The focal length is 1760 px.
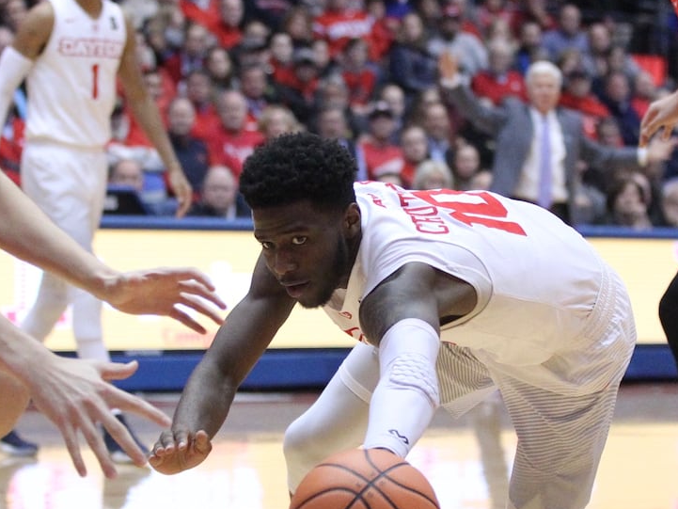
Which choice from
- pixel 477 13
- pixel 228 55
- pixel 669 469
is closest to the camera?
pixel 669 469

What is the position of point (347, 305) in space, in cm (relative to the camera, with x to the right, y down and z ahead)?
(2, 11, 383)

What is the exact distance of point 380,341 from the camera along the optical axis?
345 cm

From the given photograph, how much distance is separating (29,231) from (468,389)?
120 cm

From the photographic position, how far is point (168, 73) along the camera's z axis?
13.5 metres

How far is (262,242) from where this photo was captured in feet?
11.9

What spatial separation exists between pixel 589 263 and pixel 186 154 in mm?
8551

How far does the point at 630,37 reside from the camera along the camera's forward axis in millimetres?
16786

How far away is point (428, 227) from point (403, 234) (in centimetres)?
9

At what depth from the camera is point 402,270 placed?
3.55 metres

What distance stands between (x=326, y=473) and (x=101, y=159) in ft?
16.8

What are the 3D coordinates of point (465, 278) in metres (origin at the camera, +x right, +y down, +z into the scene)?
(0.26, 0.05, 3.64)

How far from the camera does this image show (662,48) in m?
16.6

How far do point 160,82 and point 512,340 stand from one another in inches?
366

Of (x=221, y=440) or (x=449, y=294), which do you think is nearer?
(x=449, y=294)

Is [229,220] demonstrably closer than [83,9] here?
No

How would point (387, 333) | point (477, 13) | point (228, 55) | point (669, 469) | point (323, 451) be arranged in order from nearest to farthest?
point (387, 333)
point (323, 451)
point (669, 469)
point (228, 55)
point (477, 13)

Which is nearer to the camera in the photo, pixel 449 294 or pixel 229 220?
pixel 449 294

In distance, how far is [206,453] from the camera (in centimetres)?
350

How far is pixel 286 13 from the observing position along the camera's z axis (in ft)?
47.2

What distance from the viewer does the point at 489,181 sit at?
500 inches

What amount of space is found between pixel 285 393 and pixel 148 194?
1733 mm

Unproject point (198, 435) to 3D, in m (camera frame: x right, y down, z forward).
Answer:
(-0.28, 0.36, 3.51)
